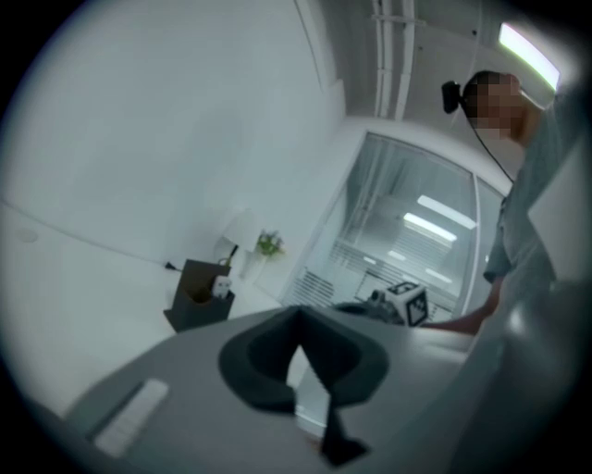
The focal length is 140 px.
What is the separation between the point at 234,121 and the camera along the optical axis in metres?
0.439

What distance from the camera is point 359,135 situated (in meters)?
1.088

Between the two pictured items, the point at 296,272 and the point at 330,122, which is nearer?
the point at 296,272

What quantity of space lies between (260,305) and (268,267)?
299mm

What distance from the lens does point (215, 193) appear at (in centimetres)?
52.2

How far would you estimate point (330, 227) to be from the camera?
93.3cm

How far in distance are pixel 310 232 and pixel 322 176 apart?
472 millimetres

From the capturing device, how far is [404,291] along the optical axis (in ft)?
0.650

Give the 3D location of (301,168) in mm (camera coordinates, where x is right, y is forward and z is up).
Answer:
(25, 950, 496)

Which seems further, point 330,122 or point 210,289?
point 330,122

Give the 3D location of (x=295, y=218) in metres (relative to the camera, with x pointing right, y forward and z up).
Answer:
(-0.015, 0.957, 0.127)

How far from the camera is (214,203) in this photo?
532 mm

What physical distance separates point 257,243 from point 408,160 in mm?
1368

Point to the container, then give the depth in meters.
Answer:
(195, 296), 0.290 meters

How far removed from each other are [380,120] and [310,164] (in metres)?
1.026

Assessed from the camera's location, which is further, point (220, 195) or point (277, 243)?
point (277, 243)

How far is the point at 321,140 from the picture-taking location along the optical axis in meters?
1.023

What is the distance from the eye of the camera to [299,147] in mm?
838

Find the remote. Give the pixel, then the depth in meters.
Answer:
(219,289), 0.339 meters
